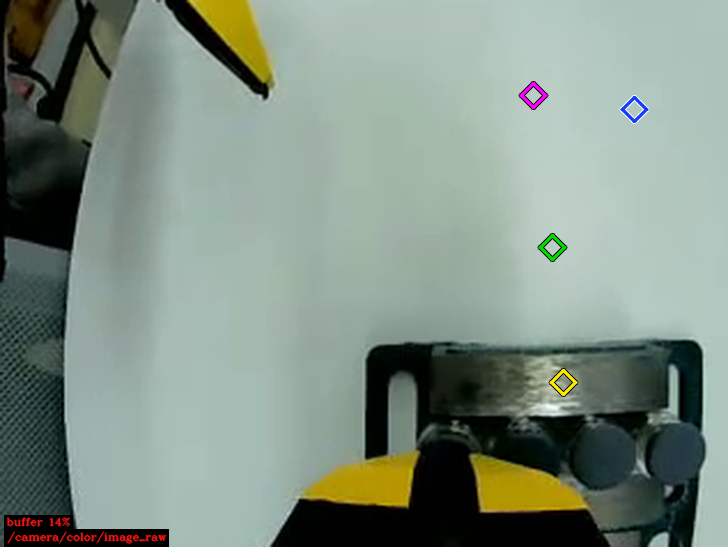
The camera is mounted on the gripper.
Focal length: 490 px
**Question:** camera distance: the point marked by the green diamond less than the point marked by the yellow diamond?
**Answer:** No.

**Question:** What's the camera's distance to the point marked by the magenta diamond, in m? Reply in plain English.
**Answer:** In camera coordinates, the point marked by the magenta diamond has a depth of 0.20 metres.

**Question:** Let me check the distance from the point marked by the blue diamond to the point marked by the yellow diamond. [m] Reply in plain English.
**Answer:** In the real scene, the point marked by the blue diamond and the point marked by the yellow diamond are separated by 0.13 metres, point to point.

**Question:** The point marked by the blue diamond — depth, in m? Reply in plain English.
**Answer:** From the look of it, the point marked by the blue diamond is 0.19 metres from the camera.

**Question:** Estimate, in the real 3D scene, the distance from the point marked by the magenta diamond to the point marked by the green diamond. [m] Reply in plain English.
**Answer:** The vector from the point marked by the magenta diamond to the point marked by the green diamond has a length of 0.07 metres.

